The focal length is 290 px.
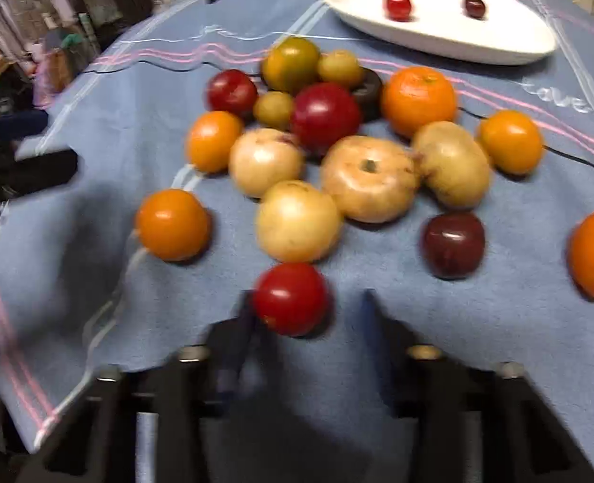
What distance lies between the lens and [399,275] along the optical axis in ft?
0.422

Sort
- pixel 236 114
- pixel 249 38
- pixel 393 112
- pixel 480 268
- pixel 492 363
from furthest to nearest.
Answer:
pixel 249 38 → pixel 236 114 → pixel 393 112 → pixel 480 268 → pixel 492 363

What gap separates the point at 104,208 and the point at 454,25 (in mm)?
368

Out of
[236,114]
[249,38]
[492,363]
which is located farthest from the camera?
[249,38]

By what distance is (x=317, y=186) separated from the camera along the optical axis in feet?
0.522

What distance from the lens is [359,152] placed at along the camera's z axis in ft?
0.431

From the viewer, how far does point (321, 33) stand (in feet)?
0.771

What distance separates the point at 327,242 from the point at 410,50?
198 millimetres

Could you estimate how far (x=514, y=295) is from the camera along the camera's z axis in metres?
0.111

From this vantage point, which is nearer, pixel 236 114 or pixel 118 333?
pixel 118 333

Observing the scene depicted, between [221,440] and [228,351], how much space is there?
67 millimetres

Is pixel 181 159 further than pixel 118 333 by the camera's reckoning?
Yes

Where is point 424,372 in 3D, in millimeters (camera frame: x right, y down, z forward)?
(35, 37, 70)

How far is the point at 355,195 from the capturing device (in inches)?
5.01

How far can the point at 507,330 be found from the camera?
10.5 cm

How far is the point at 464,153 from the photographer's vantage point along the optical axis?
112 mm

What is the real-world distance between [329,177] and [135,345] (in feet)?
0.434

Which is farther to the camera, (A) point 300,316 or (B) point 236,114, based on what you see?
(B) point 236,114

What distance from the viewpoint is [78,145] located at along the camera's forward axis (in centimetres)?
23.8

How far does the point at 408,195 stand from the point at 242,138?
9.4 cm

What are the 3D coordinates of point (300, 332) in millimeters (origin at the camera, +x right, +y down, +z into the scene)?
(1, 36, 112)

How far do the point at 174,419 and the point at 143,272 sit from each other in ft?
0.390

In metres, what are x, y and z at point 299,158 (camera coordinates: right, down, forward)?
(0.001, -0.044, 0.150)
